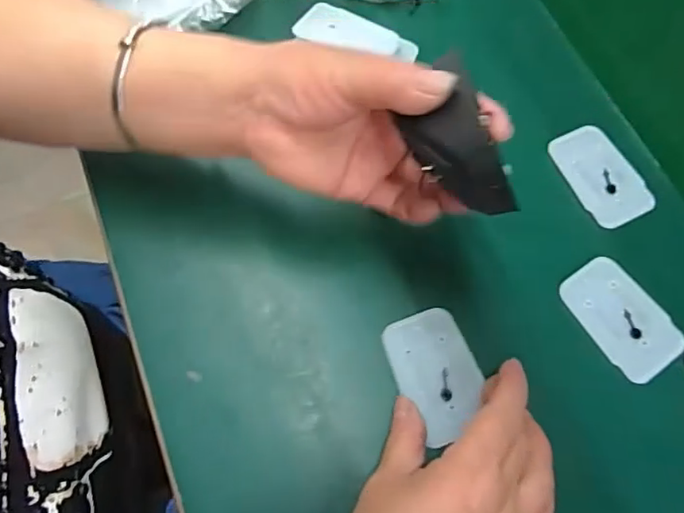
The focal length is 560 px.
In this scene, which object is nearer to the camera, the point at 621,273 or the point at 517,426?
the point at 517,426

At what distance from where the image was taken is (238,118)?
0.857 ft

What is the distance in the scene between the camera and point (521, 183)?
0.36 meters

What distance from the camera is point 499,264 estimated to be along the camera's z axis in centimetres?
34.8

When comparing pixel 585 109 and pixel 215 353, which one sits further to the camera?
pixel 585 109

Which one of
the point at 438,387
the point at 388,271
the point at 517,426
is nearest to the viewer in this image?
the point at 517,426

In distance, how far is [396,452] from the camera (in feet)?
0.93

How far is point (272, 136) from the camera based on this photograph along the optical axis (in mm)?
261

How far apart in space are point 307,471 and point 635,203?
0.847ft

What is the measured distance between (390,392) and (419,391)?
1.6cm

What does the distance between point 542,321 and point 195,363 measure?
205 millimetres

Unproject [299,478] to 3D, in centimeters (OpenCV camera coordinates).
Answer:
(-2.2, 11.6, 30.3)

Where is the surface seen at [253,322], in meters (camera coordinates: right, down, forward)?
(-0.051, 0.039, 0.335)

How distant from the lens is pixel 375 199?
0.932ft

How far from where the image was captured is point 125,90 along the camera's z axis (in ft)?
0.89

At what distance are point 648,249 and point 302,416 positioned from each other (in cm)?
23.3

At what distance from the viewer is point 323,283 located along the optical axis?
1.146 feet

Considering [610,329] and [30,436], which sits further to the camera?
[610,329]

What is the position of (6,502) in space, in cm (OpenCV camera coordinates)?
(-13.2, 9.7, 23.1)

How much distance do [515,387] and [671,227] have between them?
0.16 metres

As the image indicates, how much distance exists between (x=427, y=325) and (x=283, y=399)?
9.1 centimetres

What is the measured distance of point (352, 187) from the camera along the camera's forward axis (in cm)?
28.0

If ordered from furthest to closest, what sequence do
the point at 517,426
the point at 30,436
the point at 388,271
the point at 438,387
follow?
1. the point at 388,271
2. the point at 438,387
3. the point at 517,426
4. the point at 30,436
